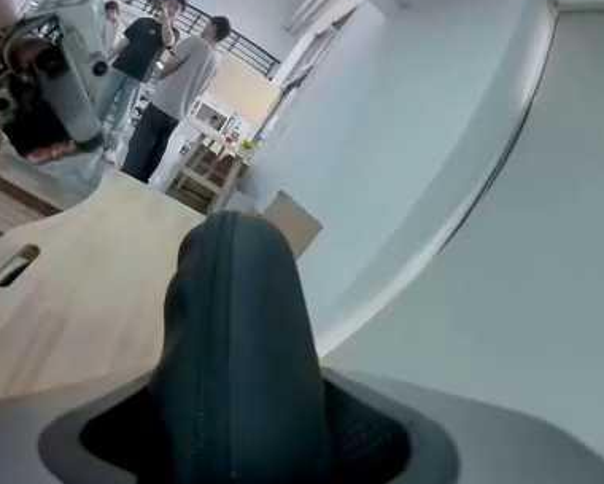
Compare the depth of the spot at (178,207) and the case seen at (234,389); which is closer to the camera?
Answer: The case seen at (234,389), by the look of it.
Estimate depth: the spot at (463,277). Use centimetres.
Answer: Close to 67.8 cm.
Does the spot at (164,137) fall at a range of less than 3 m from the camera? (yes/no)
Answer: Yes.
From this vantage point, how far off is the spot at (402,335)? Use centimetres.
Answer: Maybe 72.1 cm.
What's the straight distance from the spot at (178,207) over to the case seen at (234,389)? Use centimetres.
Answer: It's about 90.9 cm.
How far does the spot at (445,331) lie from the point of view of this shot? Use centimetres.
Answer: 63.7 cm.
